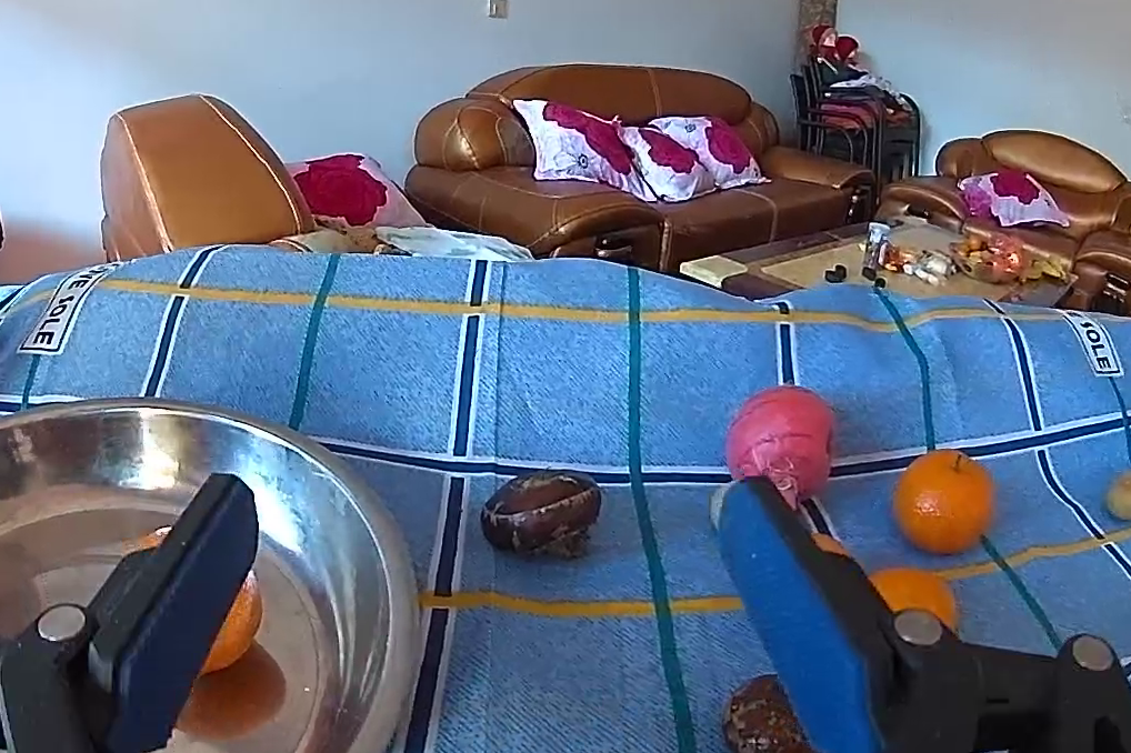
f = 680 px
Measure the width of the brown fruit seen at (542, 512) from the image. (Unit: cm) 4.2
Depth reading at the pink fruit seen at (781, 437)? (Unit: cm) 25.3
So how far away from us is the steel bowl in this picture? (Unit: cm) 20.7
